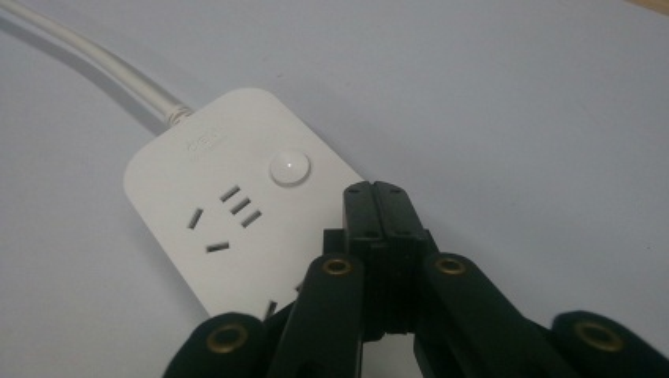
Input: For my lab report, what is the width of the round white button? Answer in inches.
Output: 0.6 in.
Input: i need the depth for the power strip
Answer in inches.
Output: 4.8 in.
